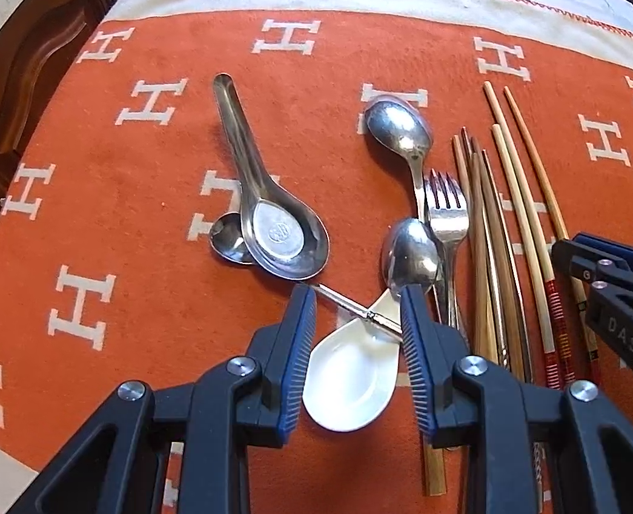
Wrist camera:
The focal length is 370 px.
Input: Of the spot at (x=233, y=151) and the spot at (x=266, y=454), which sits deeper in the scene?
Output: spot at (x=233, y=151)
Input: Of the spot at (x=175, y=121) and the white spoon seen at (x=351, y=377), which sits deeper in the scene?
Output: spot at (x=175, y=121)
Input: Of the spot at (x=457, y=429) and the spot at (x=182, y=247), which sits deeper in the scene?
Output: spot at (x=182, y=247)
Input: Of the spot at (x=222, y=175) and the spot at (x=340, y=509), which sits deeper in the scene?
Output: spot at (x=222, y=175)
